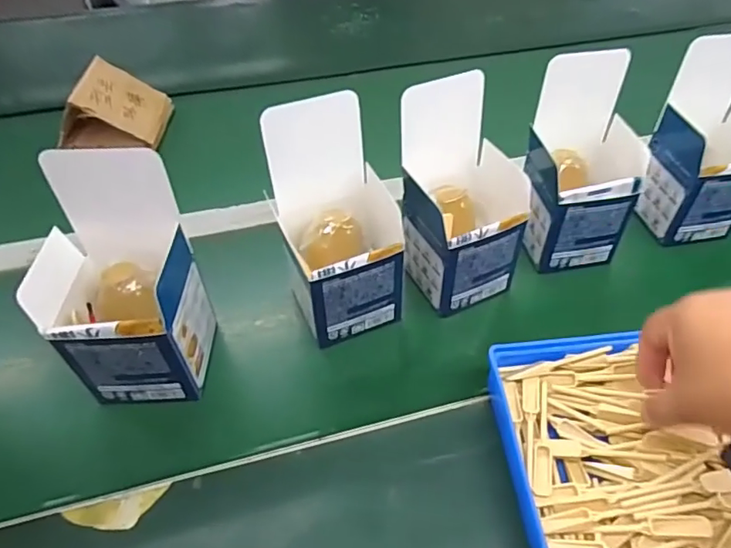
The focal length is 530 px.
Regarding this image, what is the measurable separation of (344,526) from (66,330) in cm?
23.5

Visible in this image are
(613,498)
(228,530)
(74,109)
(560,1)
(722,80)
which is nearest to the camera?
(613,498)

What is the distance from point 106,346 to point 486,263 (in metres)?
0.304

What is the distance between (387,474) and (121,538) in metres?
0.185

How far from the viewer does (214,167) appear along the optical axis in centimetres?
79.1

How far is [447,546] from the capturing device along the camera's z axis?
36.2 centimetres

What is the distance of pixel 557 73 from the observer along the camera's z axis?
1.491 feet

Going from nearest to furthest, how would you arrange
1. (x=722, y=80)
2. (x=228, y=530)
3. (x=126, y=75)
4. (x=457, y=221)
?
(x=228, y=530) → (x=457, y=221) → (x=722, y=80) → (x=126, y=75)

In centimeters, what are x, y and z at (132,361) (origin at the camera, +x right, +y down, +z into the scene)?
(-16.9, 6.4, 39.7)

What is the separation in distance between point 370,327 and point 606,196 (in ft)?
0.779

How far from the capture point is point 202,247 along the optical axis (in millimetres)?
471

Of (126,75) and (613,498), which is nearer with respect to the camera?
(613,498)

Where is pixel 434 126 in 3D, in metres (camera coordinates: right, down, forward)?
(0.058, -0.123, 0.442)

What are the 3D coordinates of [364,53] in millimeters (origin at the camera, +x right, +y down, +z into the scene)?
(0, -366, 887)

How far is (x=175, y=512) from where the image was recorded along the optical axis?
1.248 feet

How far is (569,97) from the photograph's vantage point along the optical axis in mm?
469

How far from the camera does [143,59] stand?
0.842 m

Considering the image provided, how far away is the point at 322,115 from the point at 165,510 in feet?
1.018

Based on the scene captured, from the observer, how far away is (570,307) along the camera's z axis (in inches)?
20.92

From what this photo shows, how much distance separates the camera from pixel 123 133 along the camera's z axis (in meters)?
0.661

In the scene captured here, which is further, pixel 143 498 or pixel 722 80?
pixel 722 80

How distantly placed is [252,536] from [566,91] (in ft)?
1.445

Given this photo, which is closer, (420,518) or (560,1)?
(420,518)
